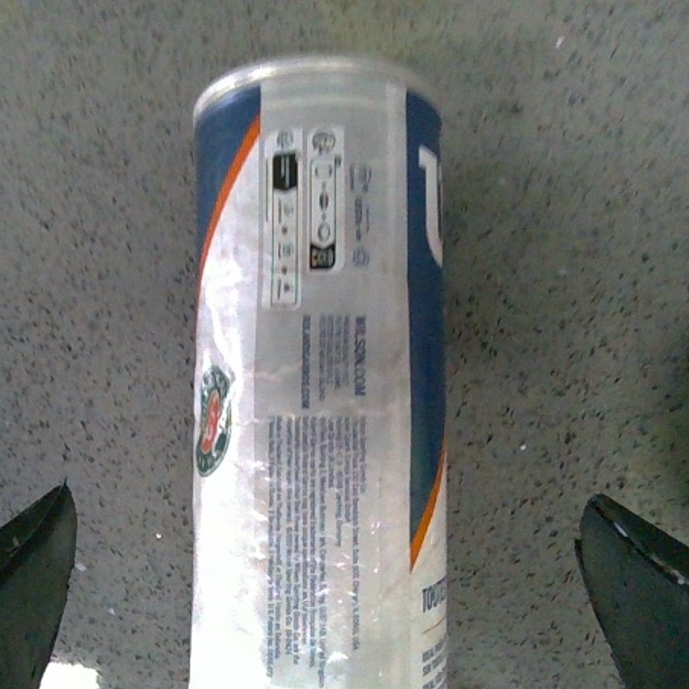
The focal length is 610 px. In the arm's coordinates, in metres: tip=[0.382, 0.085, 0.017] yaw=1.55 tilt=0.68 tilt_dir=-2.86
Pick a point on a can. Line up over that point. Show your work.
Can: at (312, 412)
Where the gripper would land: (343, 488)
Error right in the image ~ -0.007 m
Error up in the image ~ 0.018 m
Image right, in the arm's axes = (cos(yaw), sin(yaw)) = (cos(1.55), sin(1.55)) = (0.021, 1.000)
Image up, in the arm's axes = (-sin(yaw), cos(yaw)) = (-1.000, 0.021)
Move = error right * image right + error up * image up = -0.007 * (0.021, 1.000) + 0.018 * (-1.000, 0.021) = (-0.018, -0.007) m
Target = tip + move = (0.382, 0.085) + (-0.018, -0.007) = (0.364, 0.078) m
Distance to move = sqrt((-0.018)**2 + (-0.007)**2) = 0.019 m
Already lined up (within 0.02 m)? 0.019 < 0.02, so yes
